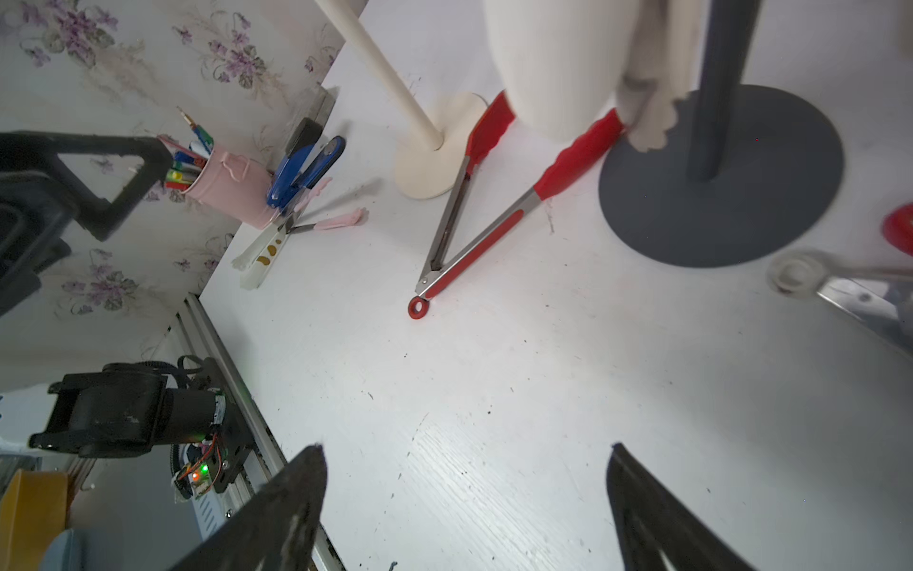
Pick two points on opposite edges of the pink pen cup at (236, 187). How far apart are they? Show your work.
True size ~ 9.0 cm
Opposite edges: (224, 213), (250, 159)
Size in the image = sqrt((250 - 224)**2 + (213 - 159)**2) = 60 px
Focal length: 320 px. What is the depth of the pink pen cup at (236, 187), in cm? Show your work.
Depth = focal length * true size / size in the image = 320 * 9.0 / 60 = 48.0 cm
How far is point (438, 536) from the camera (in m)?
0.250
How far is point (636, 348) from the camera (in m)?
0.223
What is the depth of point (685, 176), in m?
0.238
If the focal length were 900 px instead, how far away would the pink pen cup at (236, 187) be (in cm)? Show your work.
Depth = focal length * true size / size in the image = 900 * 9.0 / 60 = 135.0 cm
